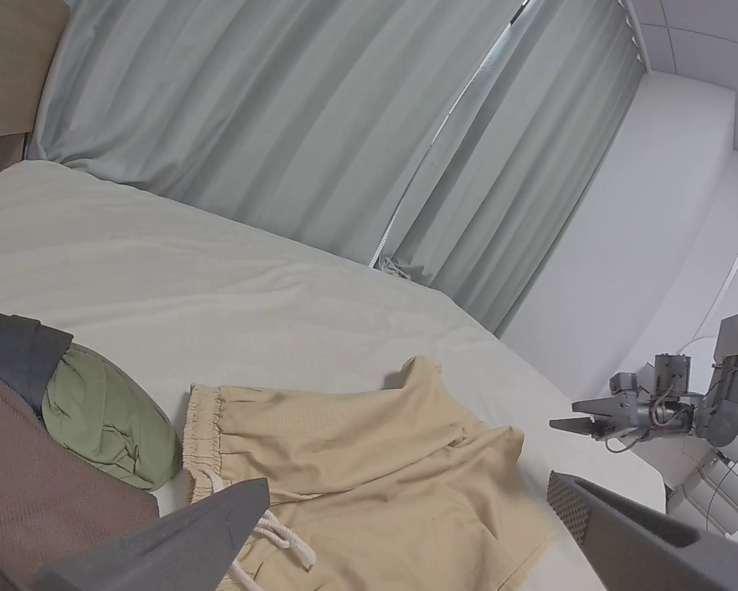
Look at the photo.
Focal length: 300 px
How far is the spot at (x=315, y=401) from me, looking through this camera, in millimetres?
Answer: About 273 millimetres from the camera.
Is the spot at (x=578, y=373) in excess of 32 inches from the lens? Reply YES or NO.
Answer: YES.
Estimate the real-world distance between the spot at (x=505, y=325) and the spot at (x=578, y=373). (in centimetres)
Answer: Looks like 68.4 centimetres.
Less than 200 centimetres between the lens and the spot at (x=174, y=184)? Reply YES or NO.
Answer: YES.
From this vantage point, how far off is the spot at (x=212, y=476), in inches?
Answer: 7.0 inches, roughly.
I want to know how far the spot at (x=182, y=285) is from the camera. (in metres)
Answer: The depth is 0.474 metres.
